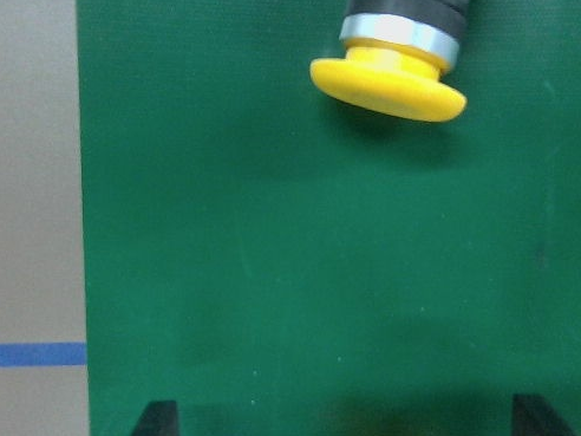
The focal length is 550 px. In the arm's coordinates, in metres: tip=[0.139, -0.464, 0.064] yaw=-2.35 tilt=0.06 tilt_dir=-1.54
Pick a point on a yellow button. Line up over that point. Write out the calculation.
Yellow button: pixel (393, 77)
Spot straight below the gripper: (341, 410)
Error right in the image ≈ 0.012 m
Error up in the image ≈ 0.092 m
Image right, in the arm's axes = (cos(yaw), sin(yaw)) = (cos(-2.35), sin(-2.35)) = (-0.703, -0.711)
Image up, in the arm's axes = (-sin(yaw), cos(yaw)) = (0.711, -0.703)
Move = error right × image right + error up × image up = 0.012 × (-0.703, -0.711) + 0.092 × (0.711, -0.703) = (0.057, -0.073) m
Target = tip + move = (0.139, -0.464) + (0.057, -0.073) = (0.196, -0.537) m
Length of the move = √(0.057² + (-0.073)²) = 0.093 m
Lined up to begin with (within 0.02 m)? 0.093 ≥ 0.02, so no
